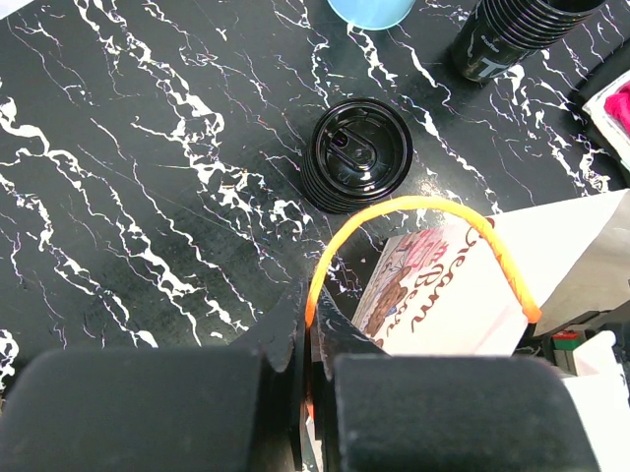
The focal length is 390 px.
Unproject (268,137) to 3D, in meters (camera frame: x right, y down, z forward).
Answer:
(-0.050, -0.107, 0.402)

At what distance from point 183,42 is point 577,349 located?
16.82 inches

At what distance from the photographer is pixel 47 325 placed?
35.9 centimetres

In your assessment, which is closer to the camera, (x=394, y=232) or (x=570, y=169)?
(x=394, y=232)

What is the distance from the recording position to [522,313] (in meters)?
0.150

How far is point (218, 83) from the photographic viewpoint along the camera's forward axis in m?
0.399

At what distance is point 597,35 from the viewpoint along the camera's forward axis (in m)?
0.466

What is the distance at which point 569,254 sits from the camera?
0.153 metres

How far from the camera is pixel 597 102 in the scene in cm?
43.2

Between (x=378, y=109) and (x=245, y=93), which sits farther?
(x=245, y=93)

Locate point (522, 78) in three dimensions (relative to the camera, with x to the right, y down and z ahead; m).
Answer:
(0.243, -0.191, 0.448)

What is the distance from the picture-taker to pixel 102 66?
1.262 feet

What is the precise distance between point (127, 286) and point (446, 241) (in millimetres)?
297

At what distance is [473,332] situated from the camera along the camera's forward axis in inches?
6.65

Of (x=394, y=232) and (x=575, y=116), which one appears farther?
(x=575, y=116)

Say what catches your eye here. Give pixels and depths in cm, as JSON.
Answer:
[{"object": "table", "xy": [119, 147], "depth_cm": 38.1}]

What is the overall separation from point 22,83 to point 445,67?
443 millimetres
